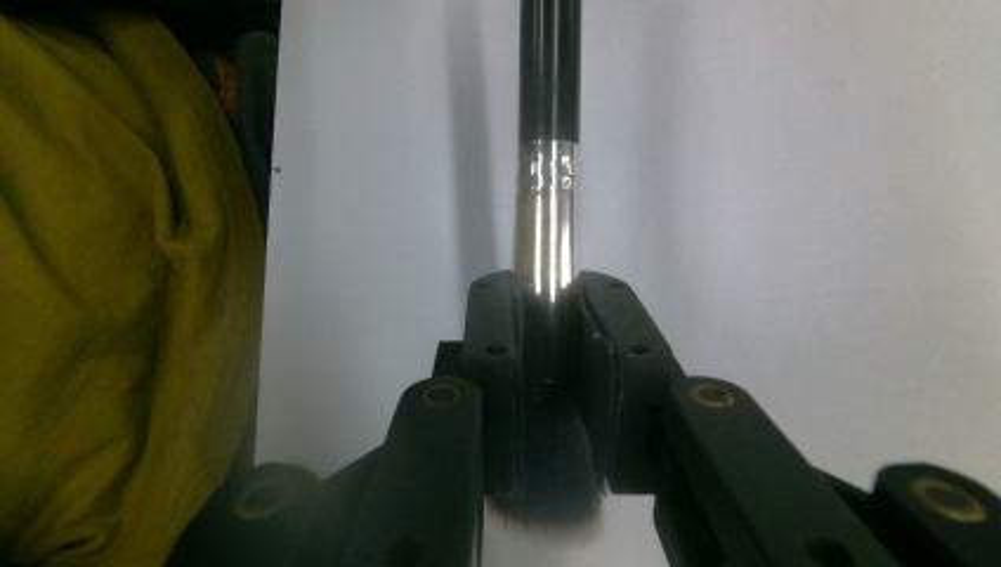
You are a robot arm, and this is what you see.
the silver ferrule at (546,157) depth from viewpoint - 8.3 cm
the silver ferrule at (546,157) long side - 2.6 cm
